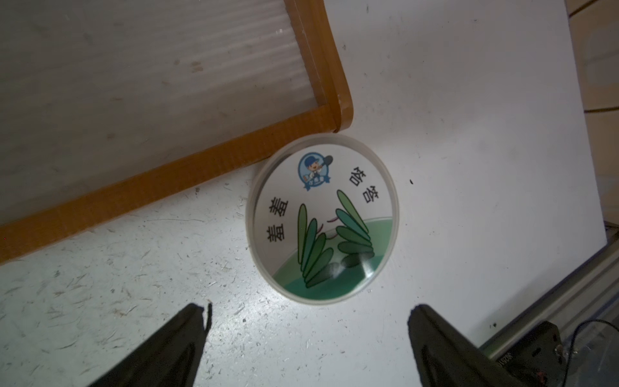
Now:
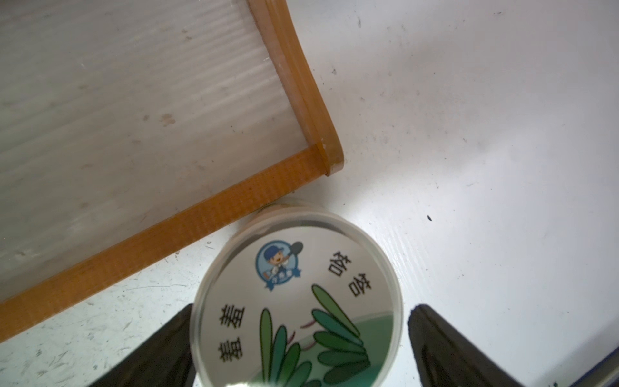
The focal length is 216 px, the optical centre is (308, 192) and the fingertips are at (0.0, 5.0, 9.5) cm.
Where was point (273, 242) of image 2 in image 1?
[312, 153]
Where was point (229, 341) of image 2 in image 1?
[275, 225]
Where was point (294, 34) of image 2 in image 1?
[322, 3]
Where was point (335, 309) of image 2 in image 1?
[352, 210]
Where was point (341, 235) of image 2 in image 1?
[360, 155]
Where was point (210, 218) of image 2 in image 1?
[236, 155]
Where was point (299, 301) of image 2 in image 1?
[327, 201]
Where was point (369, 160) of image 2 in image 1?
[368, 127]
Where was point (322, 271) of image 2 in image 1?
[345, 180]
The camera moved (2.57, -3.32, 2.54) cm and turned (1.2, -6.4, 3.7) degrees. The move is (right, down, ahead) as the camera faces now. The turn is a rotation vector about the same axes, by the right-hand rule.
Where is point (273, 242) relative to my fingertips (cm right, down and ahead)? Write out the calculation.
Same point in image 1: (312, 153)
Lens distortion: small, but non-square pixels can throw off triangulation
Depth ≈ 7.9 cm
Right of the camera = (x − centre x) × depth / focal length = (273 − 308) × 7.9 / 216 = -1.3 cm
Down from the camera = (y − centre y) × depth / focal length = (242 − 192) × 7.9 / 216 = 1.8 cm
From the fingertips = (right, down, depth) − fingertips = (-1.3, 1.8, 7.9) − (0.0, 5.0, 9.5) = (-1.3, -3.2, -1.6) cm
Is that point where the fingertips would close? no
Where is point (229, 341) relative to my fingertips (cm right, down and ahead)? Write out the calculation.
Same point in image 1: (275, 225)
Lens distortion: small
With the camera's turn undone = (275, 225) rotated by (-1.2, 6.4, -3.7) degrees = (302, 231)
Parallax in y = 231 − 341 = -110 px
Pixels from centre = 231 − 192 = 39 px
Depth = (focal length × move down − pixels from centre × move ahead) / parallax = (216 × (-3.32) − 39 × 2.54) / (-110) = (-717.12 − 99.06) / (-110) = -816.18 / (-110) = 7.4 cm
Right of the camera ≈ -2.7 cm
Down from the camera ≈ 4.8 cm
From the fingertips = (right, down, depth) − fingertips = (-2.7, 4.8, 7.4) − (0.0, 5.0, 9.5) = (-2.7, -0.2, -2.1) cm
Is that point where the fingertips would close? maybe
